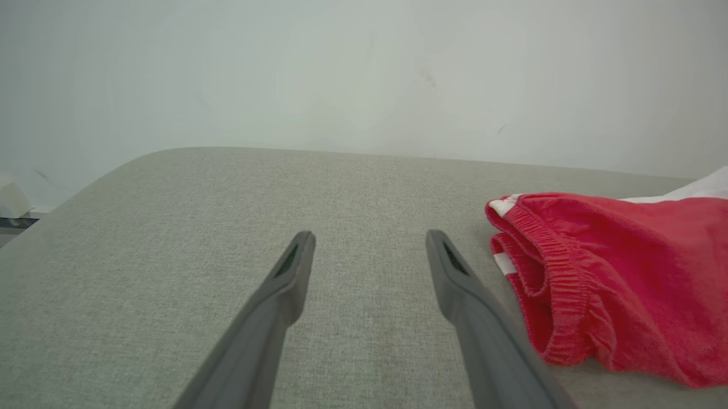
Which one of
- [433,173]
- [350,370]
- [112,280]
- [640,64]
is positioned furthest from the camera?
[640,64]

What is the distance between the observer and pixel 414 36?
451 mm

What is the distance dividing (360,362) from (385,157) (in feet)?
0.853

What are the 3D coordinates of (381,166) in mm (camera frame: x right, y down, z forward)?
(26, -36, 343)

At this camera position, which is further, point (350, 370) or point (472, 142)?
point (472, 142)

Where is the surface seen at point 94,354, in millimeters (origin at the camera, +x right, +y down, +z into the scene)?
(-151, 91, 150)

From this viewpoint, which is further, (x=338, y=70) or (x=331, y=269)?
(x=338, y=70)

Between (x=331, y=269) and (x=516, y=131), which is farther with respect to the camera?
(x=516, y=131)

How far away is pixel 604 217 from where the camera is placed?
0.527 feet

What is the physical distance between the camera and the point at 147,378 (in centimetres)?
14.1

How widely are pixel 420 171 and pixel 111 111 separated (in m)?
0.625

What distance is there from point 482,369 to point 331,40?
0.499 meters

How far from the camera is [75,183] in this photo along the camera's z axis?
65.5 cm

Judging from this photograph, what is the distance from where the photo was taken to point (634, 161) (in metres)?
0.566

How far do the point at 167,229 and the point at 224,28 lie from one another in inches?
15.02

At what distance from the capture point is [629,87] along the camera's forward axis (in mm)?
488

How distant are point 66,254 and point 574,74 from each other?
28.28 inches

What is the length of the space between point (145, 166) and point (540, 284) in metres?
0.435

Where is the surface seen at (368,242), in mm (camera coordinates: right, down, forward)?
(6, 37, 223)

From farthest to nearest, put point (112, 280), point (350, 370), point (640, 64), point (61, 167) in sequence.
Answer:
point (61, 167) > point (640, 64) > point (112, 280) > point (350, 370)

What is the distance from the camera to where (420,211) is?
25.9 cm

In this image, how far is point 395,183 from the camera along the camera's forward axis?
303 millimetres

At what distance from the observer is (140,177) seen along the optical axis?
32.5 centimetres
